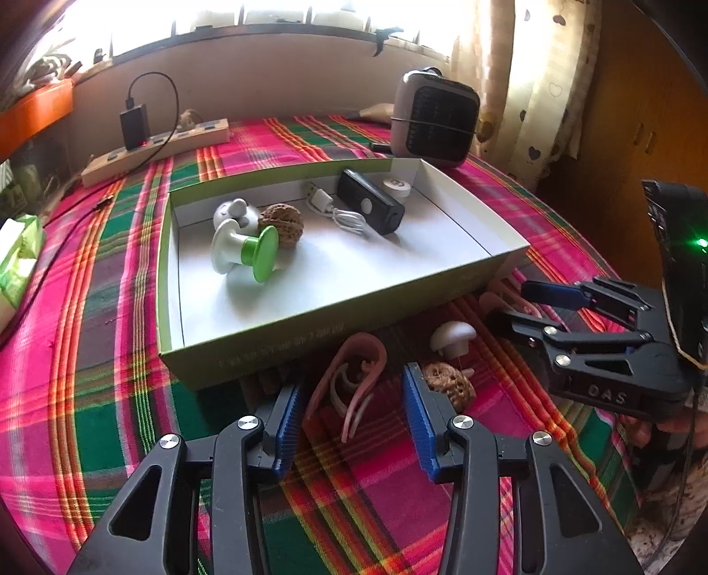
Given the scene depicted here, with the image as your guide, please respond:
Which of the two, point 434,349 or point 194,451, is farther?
point 434,349

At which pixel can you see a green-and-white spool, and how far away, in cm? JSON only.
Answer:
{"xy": [244, 252], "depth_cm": 13.9}

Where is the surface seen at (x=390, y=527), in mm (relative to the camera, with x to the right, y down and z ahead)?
(16, 97, 85)

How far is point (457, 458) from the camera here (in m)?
0.065

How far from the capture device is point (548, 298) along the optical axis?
16.9cm

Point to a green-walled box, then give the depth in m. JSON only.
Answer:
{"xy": [309, 345], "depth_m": 0.125}

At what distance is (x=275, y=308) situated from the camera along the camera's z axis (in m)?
0.148

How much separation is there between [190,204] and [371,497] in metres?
0.221

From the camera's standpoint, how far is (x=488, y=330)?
161 millimetres

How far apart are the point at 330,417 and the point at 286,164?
0.889 feet

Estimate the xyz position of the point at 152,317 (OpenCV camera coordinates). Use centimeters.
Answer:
(-11.9, 1.2, 13.1)

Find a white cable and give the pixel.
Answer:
(336, 212)

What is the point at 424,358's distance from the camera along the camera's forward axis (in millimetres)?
142

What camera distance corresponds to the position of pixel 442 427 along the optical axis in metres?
0.075

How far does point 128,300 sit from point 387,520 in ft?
0.634

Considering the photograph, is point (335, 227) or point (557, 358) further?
point (335, 227)

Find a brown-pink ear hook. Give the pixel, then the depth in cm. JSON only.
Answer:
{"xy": [354, 375], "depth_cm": 12.5}

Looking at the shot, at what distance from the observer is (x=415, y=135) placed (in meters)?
0.292

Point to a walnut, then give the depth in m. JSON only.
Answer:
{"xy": [447, 385], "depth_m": 0.108}

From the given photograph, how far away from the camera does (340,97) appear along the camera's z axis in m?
0.484

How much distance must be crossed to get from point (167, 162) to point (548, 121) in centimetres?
99.9
